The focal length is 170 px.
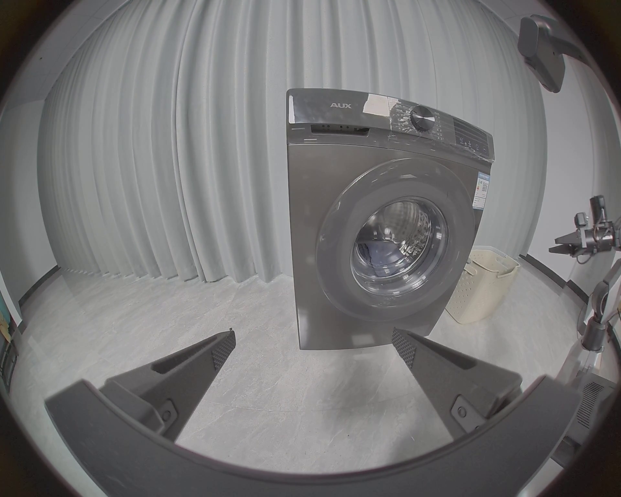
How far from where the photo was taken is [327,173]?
34.0 cm

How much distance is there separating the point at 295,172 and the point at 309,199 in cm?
6.6

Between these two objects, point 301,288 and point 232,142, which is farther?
point 232,142

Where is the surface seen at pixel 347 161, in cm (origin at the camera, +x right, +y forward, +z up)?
(7.8, 32.7, 18.4)

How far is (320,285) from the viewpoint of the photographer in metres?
0.471

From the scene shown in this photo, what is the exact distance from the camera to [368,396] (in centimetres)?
44.9

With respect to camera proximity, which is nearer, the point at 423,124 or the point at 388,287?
the point at 423,124

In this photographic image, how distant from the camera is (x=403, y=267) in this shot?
557 millimetres

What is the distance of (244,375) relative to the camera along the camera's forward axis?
52.2 cm

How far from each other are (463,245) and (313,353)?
68.5 cm

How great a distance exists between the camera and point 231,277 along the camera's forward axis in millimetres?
1105

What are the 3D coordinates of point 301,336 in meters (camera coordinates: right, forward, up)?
(-0.033, 0.581, -0.329)

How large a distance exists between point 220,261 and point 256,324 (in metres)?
0.522

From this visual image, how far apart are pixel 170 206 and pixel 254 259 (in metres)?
0.627

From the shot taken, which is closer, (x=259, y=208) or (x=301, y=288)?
(x=301, y=288)

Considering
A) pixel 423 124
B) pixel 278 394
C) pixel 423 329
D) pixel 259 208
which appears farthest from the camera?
pixel 259 208

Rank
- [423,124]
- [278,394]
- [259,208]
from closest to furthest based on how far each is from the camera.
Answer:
[423,124] → [278,394] → [259,208]

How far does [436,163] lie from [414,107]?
0.142 metres

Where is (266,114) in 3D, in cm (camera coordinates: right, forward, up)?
(-22.1, 70.2, 68.1)

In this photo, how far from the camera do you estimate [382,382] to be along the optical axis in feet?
1.609

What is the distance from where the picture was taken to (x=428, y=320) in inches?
22.52

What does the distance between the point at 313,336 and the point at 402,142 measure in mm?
648

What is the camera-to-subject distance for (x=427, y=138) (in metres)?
0.287
